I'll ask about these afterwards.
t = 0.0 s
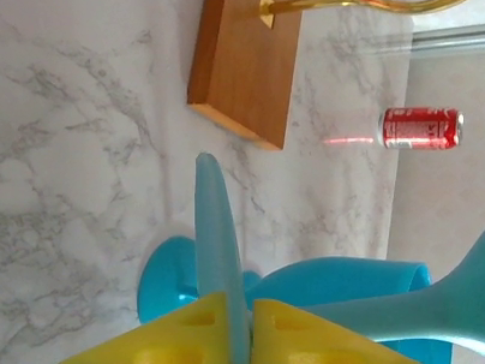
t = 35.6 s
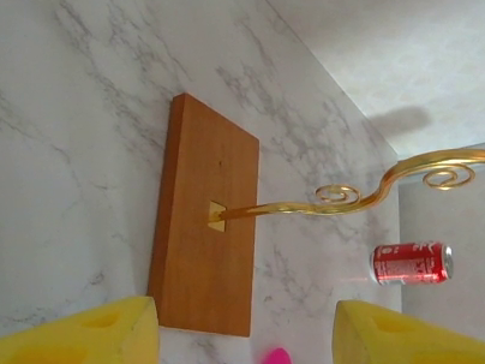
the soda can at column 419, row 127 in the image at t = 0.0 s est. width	0.064 m.
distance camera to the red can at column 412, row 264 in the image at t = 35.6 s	0.719 m.
